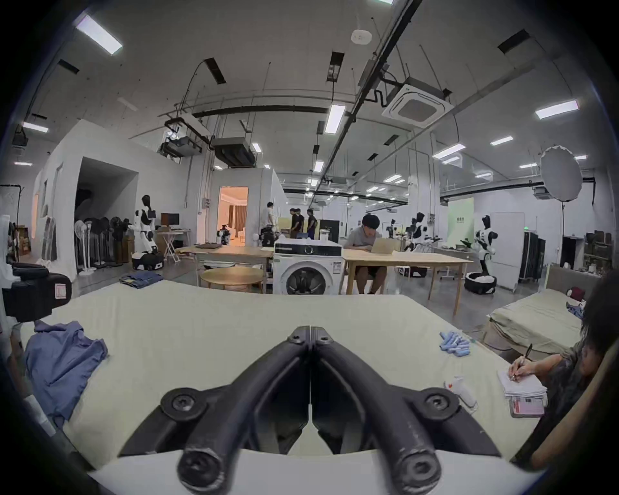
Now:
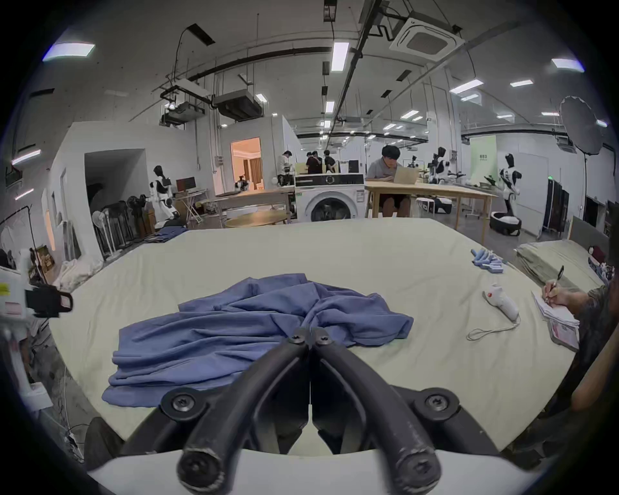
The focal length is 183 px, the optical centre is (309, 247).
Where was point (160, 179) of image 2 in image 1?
[146, 209]
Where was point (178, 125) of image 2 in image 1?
[175, 157]
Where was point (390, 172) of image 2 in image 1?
[368, 241]
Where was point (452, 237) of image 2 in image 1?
[423, 318]
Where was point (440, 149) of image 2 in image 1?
[419, 214]
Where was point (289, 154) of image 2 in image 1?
[274, 205]
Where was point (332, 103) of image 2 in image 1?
[321, 163]
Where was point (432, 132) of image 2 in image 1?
[412, 195]
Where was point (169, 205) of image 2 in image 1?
[150, 238]
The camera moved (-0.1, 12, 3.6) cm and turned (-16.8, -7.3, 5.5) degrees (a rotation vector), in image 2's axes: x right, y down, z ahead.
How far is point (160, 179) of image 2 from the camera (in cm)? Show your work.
In image 1: (146, 209)
Lens distortion: too large to triangulate
Depth ≈ 274.2 cm
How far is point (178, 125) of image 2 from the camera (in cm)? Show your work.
In image 1: (175, 157)
Lens distortion: too large to triangulate
Depth ≈ 422.1 cm
